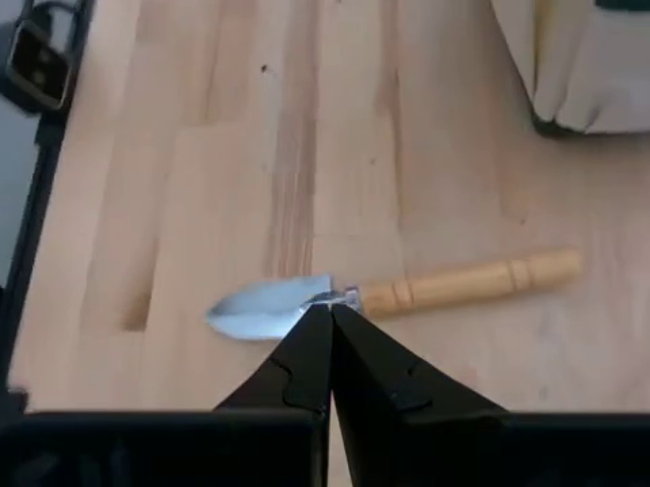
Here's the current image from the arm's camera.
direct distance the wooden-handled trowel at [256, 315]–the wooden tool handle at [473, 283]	4.1 inches.
